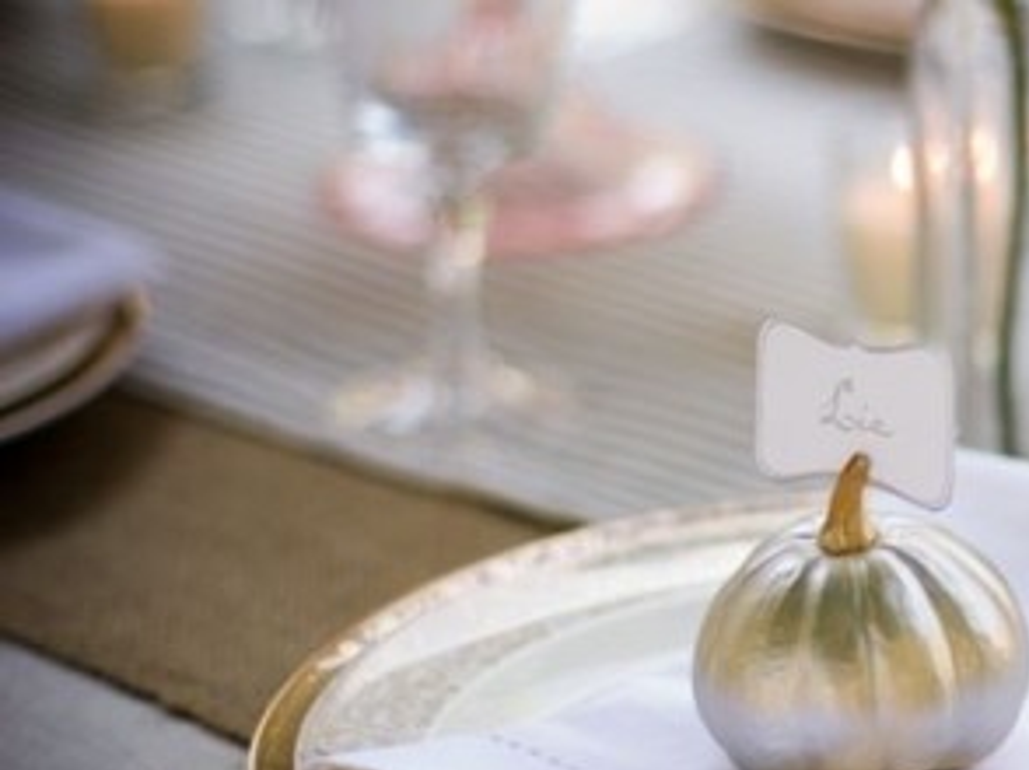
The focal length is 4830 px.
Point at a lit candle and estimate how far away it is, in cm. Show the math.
Pixel: (883, 250)
Opposite edges: (883, 341), (890, 152)
Apparent size = √((890 − 883)² + (341 − 152)²) = 189 px
Physical size ≈ 6.0 cm
Depth = focal length × physical size / apparent size = 4830 × 6.0 / 189 = 153.3 cm
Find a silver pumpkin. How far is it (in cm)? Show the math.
Pixel: (859, 652)
Opposite edges: (694, 680), (1023, 628)
Apparent size = √((1023 − 694)² + (680 − 628)²) = 333 px
Physical size ≈ 7.2 cm
Depth = focal length × physical size / apparent size = 4830 × 7.2 / 333 = 104.4 cm
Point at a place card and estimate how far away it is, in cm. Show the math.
Pixel: (855, 414)
Opposite edges: (761, 383), (953, 442)
Apparent size = √((953 − 761)² + (442 − 383)²) = 201 px
Physical size ≈ 4.5 cm
Depth = focal length × physical size / apparent size = 4830 × 4.5 / 201 = 108.1 cm
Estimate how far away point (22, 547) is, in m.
1.359
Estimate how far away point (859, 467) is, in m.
1.065
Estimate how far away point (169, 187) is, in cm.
171.2
